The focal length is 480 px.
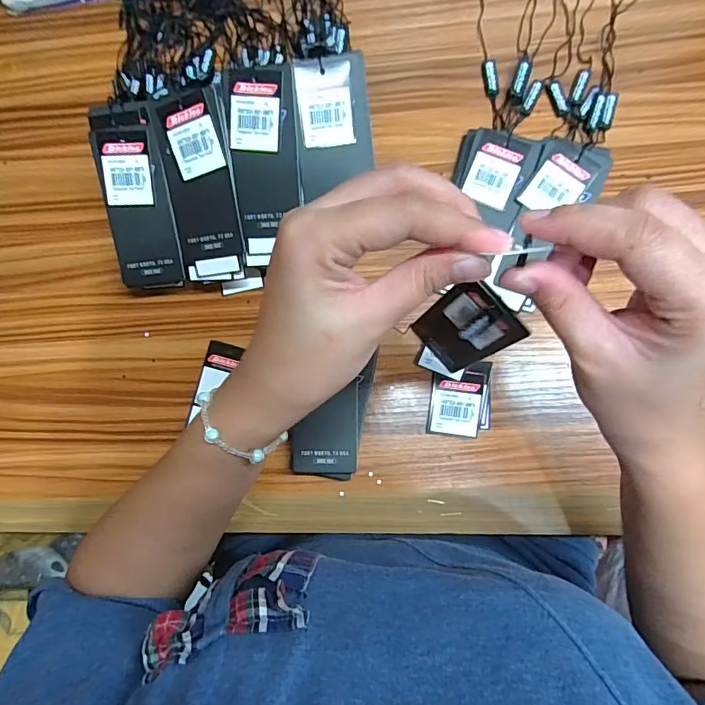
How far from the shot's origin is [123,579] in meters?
0.26

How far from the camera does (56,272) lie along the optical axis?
415mm

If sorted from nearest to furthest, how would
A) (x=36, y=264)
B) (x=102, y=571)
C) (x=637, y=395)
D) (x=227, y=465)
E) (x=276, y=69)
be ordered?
(x=637, y=395), (x=227, y=465), (x=102, y=571), (x=276, y=69), (x=36, y=264)

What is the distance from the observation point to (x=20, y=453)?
380 mm

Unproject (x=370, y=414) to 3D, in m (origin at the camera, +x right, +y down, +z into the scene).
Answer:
(0.013, 0.053, 0.380)

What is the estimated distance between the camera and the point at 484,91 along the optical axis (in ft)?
1.38

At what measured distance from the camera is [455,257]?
0.19m

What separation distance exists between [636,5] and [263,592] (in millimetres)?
508

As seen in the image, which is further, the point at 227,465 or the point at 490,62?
the point at 490,62

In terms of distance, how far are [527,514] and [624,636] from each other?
144 mm

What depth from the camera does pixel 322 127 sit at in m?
0.36

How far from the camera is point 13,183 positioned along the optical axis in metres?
0.43

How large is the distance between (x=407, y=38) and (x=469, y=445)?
337 millimetres

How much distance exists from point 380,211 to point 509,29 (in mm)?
343

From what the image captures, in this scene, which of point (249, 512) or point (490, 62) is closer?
point (249, 512)

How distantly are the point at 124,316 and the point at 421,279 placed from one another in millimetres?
307

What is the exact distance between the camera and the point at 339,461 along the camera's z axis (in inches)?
13.94

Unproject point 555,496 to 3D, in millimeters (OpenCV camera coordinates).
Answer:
(155, 114, 366)

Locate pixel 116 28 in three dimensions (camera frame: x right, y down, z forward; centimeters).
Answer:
(-21.0, -27.9, 44.3)

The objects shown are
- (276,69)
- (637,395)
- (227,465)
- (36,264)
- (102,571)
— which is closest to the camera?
(637,395)

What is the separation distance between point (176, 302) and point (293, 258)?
0.25 m

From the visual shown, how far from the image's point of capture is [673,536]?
0.24 m

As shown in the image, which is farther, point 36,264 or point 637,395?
point 36,264
